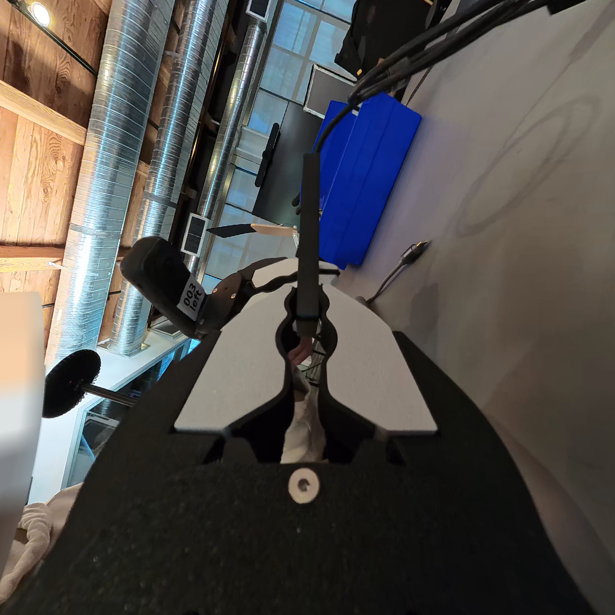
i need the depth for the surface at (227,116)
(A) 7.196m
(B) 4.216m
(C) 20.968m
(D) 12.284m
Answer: (B) 4.216m
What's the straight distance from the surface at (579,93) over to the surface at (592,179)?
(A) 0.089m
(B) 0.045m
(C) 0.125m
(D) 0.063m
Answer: (D) 0.063m
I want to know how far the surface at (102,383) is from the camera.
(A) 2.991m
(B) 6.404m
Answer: (A) 2.991m
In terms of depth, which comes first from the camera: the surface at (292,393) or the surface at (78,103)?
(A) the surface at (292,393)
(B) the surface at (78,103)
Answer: (A) the surface at (292,393)
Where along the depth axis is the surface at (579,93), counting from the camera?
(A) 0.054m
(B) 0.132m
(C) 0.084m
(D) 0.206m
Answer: (B) 0.132m
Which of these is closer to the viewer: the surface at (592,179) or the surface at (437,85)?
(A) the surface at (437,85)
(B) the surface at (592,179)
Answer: (B) the surface at (592,179)
